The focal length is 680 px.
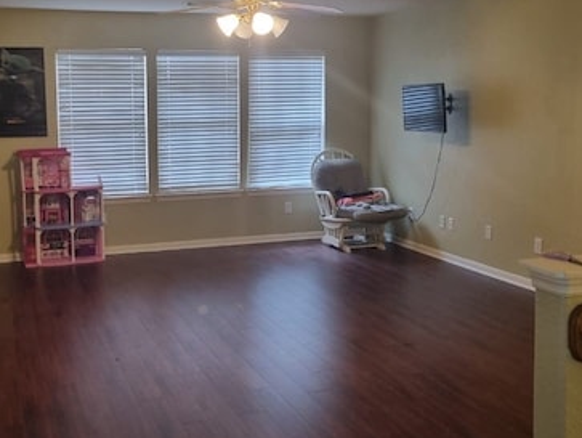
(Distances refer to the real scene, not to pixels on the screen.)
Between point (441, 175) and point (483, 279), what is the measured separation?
43.3 inches

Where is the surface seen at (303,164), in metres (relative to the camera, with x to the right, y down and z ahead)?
(0.13, -0.60, 7.36)

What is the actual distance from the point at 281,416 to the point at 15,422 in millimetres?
1250

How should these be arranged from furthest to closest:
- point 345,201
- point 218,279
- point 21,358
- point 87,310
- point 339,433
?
point 345,201 > point 218,279 > point 87,310 > point 21,358 > point 339,433

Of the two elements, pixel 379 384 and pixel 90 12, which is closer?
pixel 379 384

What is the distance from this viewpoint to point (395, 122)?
712cm

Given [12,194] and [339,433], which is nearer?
[339,433]

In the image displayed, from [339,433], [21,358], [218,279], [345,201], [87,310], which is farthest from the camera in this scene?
[345,201]

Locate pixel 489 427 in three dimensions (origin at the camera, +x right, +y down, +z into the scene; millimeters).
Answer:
(891, 936, 3254)

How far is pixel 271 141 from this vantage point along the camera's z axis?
7154 millimetres

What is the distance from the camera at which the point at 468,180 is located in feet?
20.0

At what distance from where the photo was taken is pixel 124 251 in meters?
6.66

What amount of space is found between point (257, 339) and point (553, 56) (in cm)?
304

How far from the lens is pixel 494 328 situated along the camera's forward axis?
4631mm

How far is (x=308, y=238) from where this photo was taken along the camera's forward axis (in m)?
7.41

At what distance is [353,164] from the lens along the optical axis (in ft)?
23.5

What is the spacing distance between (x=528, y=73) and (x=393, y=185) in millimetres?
2116

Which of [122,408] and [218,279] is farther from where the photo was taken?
[218,279]

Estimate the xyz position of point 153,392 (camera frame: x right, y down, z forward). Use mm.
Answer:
(-716, 890, 3531)

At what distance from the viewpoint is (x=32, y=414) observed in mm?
3242

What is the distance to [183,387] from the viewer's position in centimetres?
360

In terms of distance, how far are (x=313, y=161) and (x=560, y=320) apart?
17.9ft

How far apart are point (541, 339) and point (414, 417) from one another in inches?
54.7
